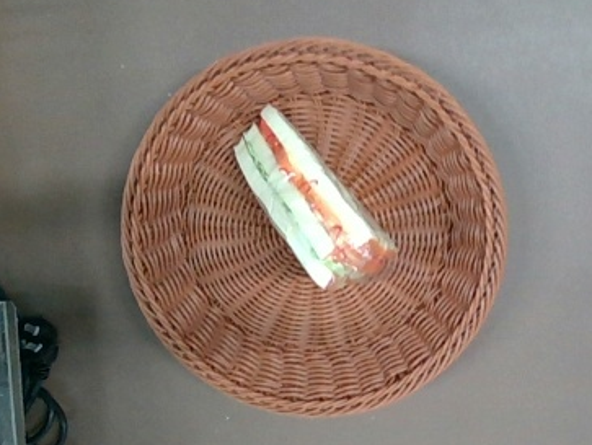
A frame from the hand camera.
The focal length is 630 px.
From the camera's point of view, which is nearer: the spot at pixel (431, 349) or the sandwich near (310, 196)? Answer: The sandwich near (310, 196).
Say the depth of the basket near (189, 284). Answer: 538 millimeters.
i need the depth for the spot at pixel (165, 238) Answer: 522 millimeters.
